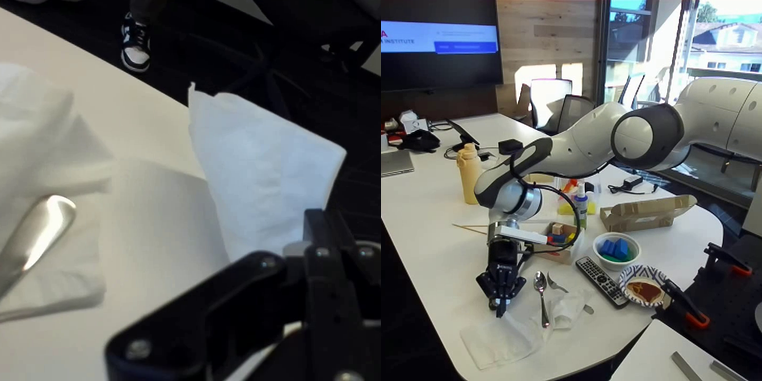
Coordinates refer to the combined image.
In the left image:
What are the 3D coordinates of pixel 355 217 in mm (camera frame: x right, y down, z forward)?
(774, 127, 1743)

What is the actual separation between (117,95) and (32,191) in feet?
0.332

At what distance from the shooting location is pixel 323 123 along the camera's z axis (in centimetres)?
209.5

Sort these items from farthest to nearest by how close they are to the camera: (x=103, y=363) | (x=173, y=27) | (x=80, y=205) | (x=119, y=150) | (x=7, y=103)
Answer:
1. (x=173, y=27)
2. (x=119, y=150)
3. (x=80, y=205)
4. (x=7, y=103)
5. (x=103, y=363)

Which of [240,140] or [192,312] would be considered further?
[240,140]

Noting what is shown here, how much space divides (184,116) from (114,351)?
220 millimetres

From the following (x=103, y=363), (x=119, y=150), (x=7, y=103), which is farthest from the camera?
(x=119, y=150)

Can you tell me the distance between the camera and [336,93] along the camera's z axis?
2390mm

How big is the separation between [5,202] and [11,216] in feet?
0.043

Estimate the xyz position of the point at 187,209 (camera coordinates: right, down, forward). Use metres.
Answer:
(-0.002, 0.011, 0.238)

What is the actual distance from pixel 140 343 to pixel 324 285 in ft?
0.155

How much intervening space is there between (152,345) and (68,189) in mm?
135

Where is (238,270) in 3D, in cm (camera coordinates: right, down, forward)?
(1.4, 2.4, 11.4)

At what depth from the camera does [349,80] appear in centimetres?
261.0

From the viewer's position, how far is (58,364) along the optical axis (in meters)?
0.164

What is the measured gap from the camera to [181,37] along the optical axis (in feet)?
6.064

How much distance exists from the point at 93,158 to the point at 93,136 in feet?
0.047

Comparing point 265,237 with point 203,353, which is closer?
point 203,353

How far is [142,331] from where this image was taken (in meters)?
0.093

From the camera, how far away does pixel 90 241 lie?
0.652 feet

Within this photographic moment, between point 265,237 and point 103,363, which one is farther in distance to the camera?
point 265,237

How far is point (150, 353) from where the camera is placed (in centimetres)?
8.6

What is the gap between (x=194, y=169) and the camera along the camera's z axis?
0.261 m
